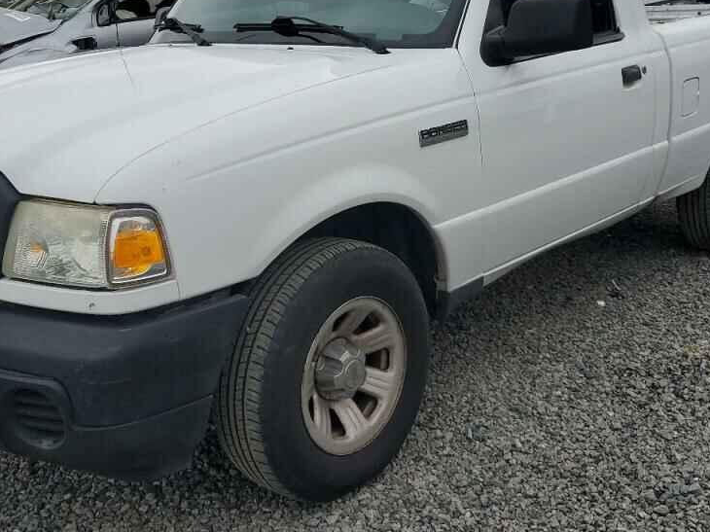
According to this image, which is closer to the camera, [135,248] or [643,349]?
[135,248]

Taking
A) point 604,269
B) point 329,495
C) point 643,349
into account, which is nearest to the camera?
point 329,495

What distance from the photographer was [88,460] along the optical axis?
230 centimetres

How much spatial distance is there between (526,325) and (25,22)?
6484 millimetres

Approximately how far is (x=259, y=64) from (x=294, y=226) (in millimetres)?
707

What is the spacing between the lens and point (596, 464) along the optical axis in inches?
119

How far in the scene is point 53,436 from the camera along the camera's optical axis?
230cm

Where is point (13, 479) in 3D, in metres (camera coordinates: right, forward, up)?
(-1.15, 3.04, -0.72)

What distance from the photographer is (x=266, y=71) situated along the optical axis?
9.11 feet

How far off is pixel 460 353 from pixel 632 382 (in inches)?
28.5

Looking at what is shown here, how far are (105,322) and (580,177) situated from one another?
209cm

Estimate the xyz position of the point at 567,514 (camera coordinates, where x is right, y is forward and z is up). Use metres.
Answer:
(0.64, 2.77, -0.74)

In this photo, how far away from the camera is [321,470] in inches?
105

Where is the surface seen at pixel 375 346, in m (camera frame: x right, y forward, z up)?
(0.07, 2.84, -0.25)

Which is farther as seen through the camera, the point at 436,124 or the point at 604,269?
the point at 604,269

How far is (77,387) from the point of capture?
218cm

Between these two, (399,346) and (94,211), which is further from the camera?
(399,346)

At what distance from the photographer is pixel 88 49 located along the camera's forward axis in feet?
26.9

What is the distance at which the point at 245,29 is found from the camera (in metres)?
3.43

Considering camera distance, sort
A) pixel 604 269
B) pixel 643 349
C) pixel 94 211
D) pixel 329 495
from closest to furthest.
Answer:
pixel 94 211
pixel 329 495
pixel 643 349
pixel 604 269

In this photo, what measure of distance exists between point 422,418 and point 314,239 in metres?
1.00

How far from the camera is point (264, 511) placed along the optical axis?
284cm

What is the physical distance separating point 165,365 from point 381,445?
0.91m
